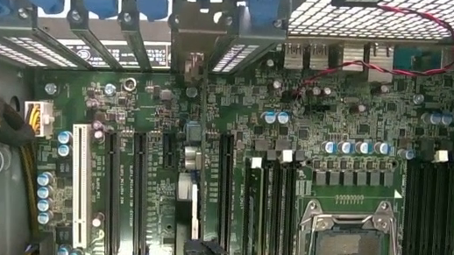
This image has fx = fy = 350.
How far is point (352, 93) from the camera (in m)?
0.254
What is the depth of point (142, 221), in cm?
25.2
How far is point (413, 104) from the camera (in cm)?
25.7
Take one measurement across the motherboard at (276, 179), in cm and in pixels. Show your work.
Actual span ~ 27.4 cm
Edge pixels: (38, 170), (406, 185)
Span in the image = sqrt((406 - 38)**2 + (185 - 170)**2) = 368 px
